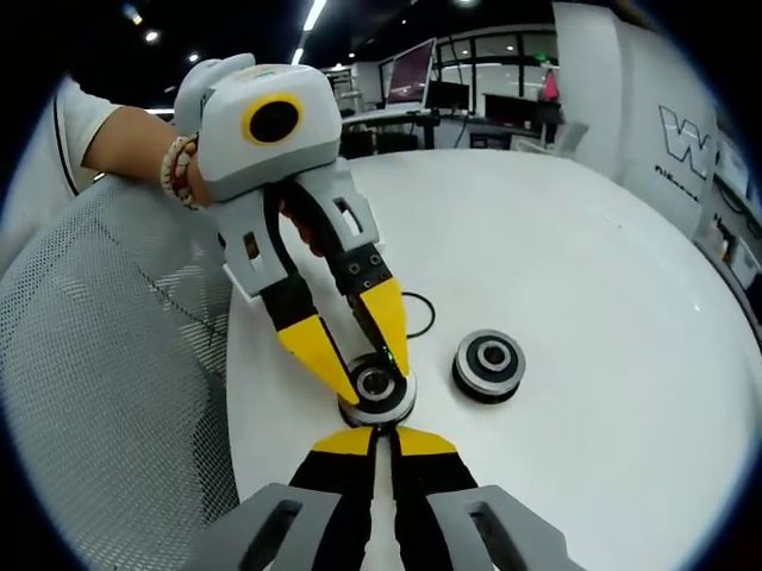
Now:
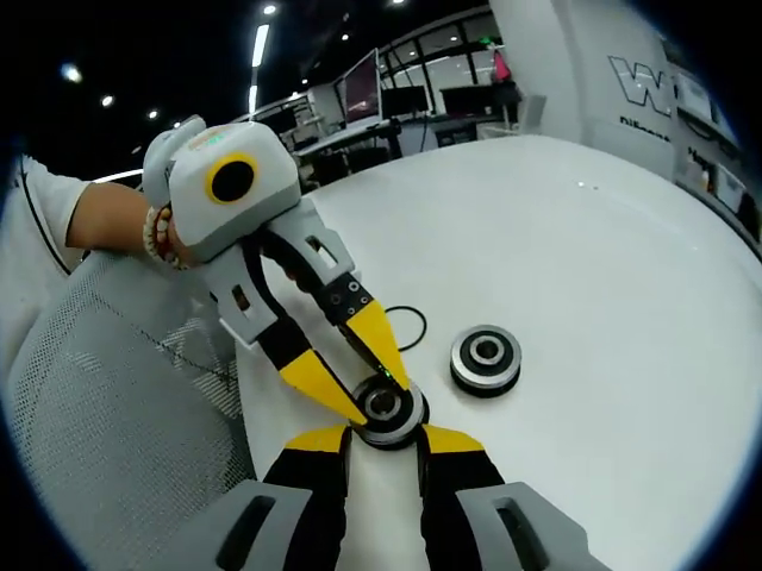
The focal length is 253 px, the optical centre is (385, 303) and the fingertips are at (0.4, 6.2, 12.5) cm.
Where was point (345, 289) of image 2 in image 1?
[366, 260]
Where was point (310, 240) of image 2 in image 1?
[338, 202]
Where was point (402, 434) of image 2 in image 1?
[388, 419]
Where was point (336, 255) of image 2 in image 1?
[362, 223]
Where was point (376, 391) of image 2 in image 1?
[371, 370]
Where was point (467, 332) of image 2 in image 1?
[477, 333]
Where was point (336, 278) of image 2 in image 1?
[358, 247]
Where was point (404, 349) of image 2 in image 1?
[410, 336]
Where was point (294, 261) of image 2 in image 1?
[317, 220]
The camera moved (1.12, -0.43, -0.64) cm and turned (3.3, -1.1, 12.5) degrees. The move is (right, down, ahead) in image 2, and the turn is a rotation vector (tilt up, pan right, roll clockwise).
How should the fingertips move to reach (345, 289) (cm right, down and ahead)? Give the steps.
Match in image 1: (366, 260)
Lens distortion: small
Without the rotation = (366, 260) rotated by (-3.3, 1.1, -12.5) degrees = (364, 279)
Disparity in x = 364 − 345 = 19 px
Pixels from centre = 364 − 385 = -21 px
Depth = (focal length × move right − pixels from centre × move ahead) / disparity = (253 × 1.12 − (-21) × (-0.64)) / 19 = (283.36 − 13.44) / 19 = 269.92 / 19 = 14.2 cm
Right of the camera = (x − centre x) × depth / focal length = (345 − 385) × 14.2 / 253 = -2.2 cm
Down from the camera = (y − centre y) × depth / focal length = (289 − 303) × 14.2 / 253 = -0.8 cm
From the fingertips = (right, down, depth) − fingertips = (-2.2, -0.8, 14.2) − (0.4, 6.2, 12.5) = (-2.6, -7.0, 1.7) cm
Between the fingers? no
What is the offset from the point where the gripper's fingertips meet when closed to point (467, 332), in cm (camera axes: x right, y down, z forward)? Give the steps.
Match in image 1: (477, 333)
Lens distortion: too large to triangulate
Depth by eye ≈ 15.0 cm
Right of the camera ≈ 5.1 cm
Down from the camera ≈ 1.8 cm
From the fingertips = (right, down, depth) − fingertips = (5.1, 1.8, 15.0) − (0.4, 6.2, 12.5) = (4.7, -4.4, 2.5) cm
Between the fingers? no
